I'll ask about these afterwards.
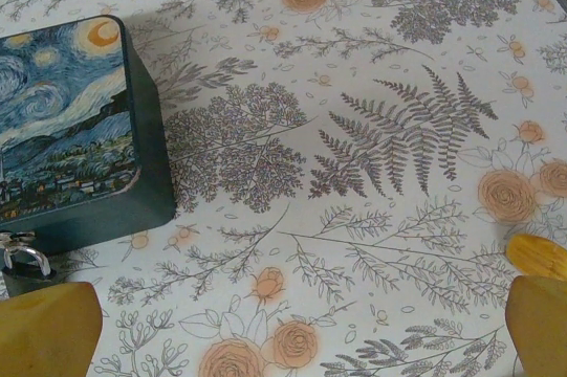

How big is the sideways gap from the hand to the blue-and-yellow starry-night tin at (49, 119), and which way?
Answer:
Should be 0.143 m left.
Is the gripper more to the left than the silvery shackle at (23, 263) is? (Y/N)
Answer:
N
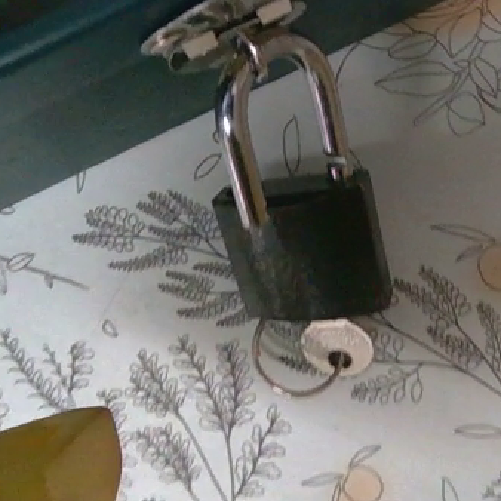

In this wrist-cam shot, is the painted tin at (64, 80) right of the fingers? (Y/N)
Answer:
N
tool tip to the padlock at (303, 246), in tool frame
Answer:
0.004 m left, 0.019 m up and 0.028 m forward.
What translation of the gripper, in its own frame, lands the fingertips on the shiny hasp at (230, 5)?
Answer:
You'd move 0.011 m left, 0.065 m up and 0.000 m forward.
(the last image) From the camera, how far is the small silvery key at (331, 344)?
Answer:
The camera is 0.132 m from the small silvery key at (331, 344).
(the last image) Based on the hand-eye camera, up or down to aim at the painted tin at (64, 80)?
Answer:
Looks like up.
